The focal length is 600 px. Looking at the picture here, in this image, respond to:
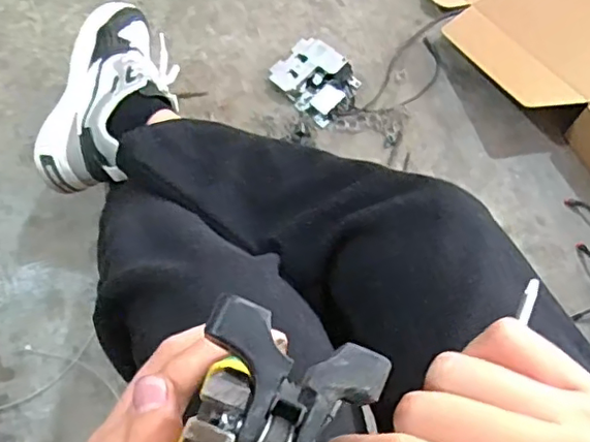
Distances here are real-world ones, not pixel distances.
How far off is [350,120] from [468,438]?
0.742 m

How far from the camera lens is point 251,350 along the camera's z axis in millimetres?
158

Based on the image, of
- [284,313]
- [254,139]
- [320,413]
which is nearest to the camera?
[320,413]

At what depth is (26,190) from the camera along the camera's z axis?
865 millimetres

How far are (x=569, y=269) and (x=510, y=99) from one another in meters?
0.248

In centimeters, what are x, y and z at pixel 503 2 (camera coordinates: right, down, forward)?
(37.2, -38.9, 107.1)

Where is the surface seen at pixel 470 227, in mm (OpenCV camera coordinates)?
(116, 4, 396)

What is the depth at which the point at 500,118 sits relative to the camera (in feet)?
2.884

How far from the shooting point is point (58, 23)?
93.7 centimetres

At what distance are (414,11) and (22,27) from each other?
23.93 inches

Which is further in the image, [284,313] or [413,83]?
[413,83]

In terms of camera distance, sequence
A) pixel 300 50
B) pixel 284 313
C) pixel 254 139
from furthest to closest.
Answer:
pixel 300 50 → pixel 254 139 → pixel 284 313

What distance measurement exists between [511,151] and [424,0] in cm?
27.3

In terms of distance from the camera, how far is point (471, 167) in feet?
2.864

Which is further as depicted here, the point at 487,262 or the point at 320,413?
the point at 487,262

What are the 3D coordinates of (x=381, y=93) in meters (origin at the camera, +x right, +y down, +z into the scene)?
(0.127, -0.187, 0.884)

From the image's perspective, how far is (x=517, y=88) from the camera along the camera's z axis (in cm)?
84.9

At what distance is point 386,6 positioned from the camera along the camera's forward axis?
0.947m

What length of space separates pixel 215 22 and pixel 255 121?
18.3 cm

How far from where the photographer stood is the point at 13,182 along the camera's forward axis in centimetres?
87.0

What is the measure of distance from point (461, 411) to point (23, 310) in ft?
2.501

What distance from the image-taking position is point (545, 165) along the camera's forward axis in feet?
2.863

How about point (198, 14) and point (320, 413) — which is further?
point (198, 14)
